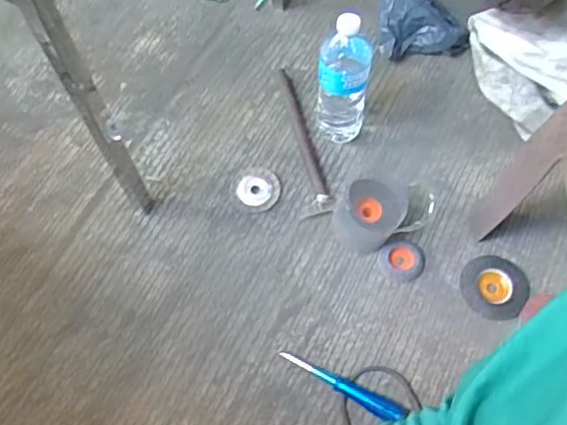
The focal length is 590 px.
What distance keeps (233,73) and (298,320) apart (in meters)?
0.475

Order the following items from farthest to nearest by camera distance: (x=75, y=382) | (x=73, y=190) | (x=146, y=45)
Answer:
(x=146, y=45) > (x=73, y=190) > (x=75, y=382)

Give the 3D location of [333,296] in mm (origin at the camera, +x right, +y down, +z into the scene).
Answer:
(78, 130, 907)

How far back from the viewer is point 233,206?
38.36 inches

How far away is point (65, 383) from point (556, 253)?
2.562ft

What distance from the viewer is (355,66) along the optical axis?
884 millimetres

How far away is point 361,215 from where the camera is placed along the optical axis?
89.2 centimetres

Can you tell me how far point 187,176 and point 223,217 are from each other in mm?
106

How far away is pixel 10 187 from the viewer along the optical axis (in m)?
1.016

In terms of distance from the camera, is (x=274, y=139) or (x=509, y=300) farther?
(x=274, y=139)

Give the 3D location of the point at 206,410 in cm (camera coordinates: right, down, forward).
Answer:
(-11.0, 28.2, 84.1)

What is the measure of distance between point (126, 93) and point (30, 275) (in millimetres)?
367

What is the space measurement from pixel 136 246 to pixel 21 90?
387 millimetres

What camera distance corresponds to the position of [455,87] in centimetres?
107.8

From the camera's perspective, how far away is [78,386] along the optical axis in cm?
87.0

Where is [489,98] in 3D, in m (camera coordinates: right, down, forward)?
(0.363, -0.201, 1.023)

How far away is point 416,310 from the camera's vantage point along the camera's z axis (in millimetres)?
890

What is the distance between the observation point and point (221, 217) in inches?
37.99

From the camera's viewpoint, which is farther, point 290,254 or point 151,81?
point 151,81

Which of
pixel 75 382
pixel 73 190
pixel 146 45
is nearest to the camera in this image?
pixel 75 382

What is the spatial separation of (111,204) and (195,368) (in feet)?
1.028

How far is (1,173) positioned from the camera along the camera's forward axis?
102.9 centimetres

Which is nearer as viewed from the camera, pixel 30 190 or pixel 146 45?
pixel 30 190
